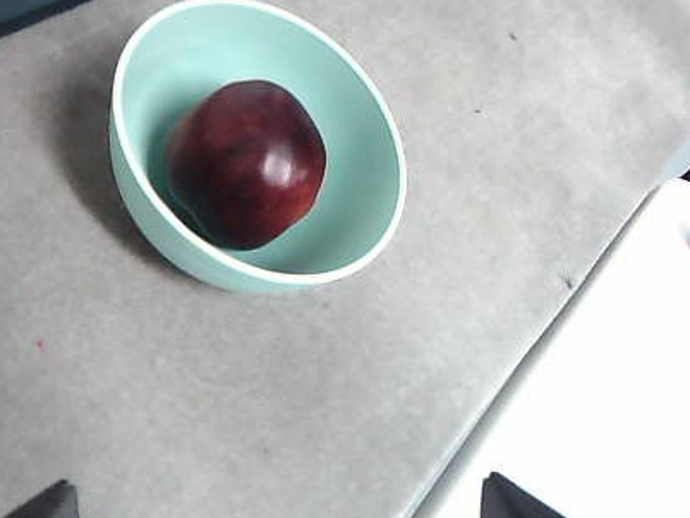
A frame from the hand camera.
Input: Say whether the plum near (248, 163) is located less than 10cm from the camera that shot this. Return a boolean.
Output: false
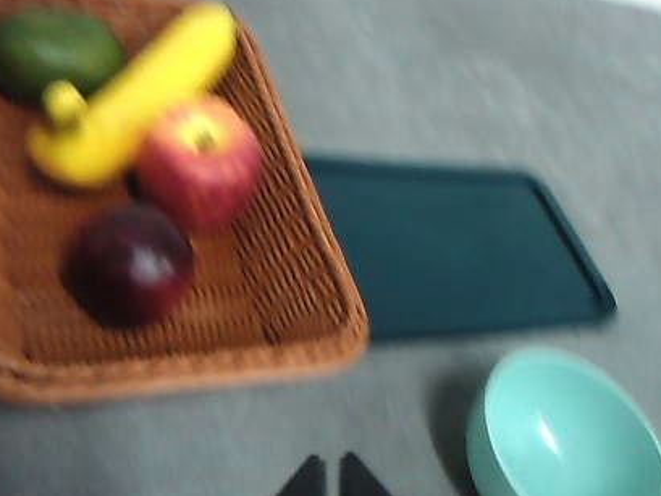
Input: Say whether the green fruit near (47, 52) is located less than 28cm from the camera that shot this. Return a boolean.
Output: false
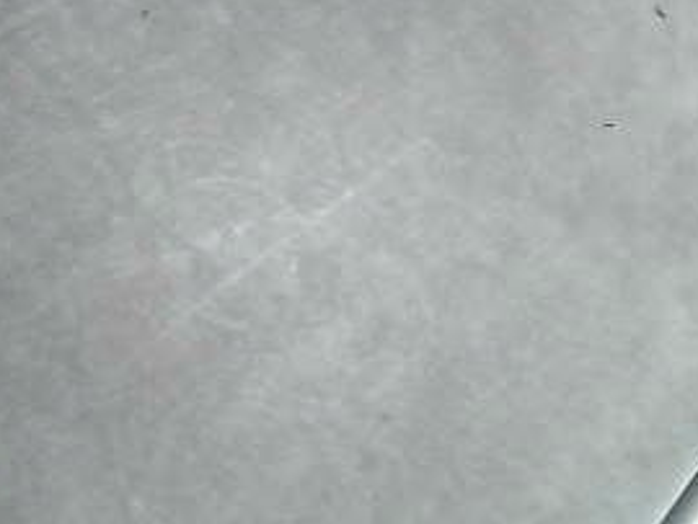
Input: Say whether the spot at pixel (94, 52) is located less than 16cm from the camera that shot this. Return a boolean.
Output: false
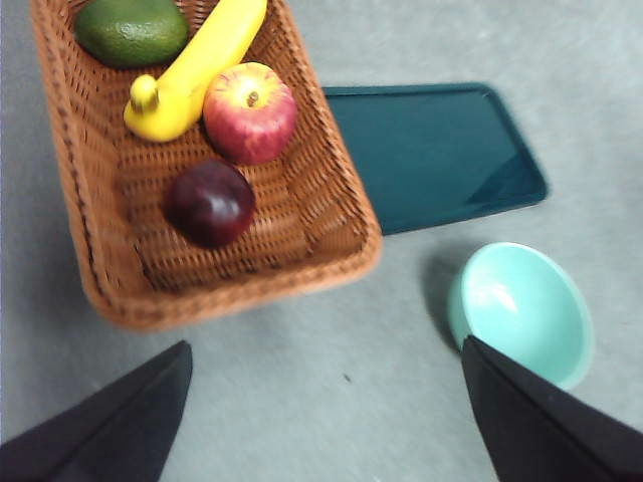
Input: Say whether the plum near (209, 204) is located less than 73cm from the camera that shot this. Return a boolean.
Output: true
